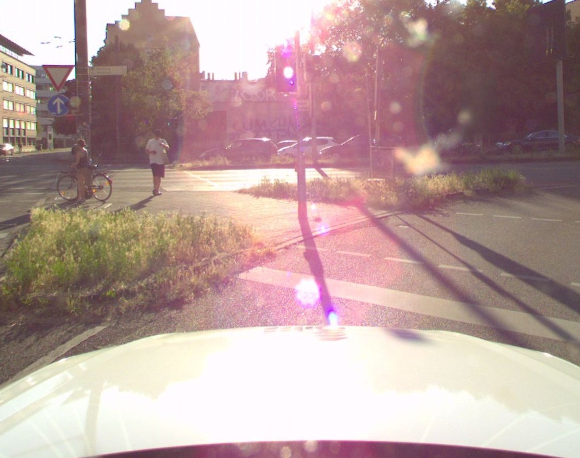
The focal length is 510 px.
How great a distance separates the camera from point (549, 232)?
8.05 m

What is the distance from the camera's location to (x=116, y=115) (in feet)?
141

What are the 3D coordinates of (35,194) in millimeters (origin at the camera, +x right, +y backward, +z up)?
(-7605, -15349, 1084)

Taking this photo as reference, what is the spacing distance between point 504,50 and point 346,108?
1376 cm

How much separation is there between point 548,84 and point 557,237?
33932 millimetres

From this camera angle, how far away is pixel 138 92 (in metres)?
46.1

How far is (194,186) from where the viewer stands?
16402mm

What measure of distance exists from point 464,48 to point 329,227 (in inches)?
1429

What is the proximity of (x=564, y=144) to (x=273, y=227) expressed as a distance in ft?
66.4

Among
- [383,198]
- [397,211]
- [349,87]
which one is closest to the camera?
[397,211]

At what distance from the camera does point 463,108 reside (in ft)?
122

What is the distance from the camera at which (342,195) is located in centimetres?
1181

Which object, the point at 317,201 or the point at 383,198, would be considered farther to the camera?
the point at 317,201

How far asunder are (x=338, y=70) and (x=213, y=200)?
3126cm

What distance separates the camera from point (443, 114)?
1517 inches

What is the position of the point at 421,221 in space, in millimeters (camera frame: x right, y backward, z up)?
(2397, -9278, 161)

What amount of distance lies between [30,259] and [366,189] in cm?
761

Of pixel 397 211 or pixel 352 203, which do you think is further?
pixel 352 203

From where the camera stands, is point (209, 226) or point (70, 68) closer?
point (209, 226)

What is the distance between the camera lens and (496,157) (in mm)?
22621

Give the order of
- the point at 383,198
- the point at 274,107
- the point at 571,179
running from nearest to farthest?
the point at 383,198 → the point at 571,179 → the point at 274,107

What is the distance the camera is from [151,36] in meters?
71.0

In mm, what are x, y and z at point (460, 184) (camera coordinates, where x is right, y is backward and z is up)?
(4358, -12865, 1158)
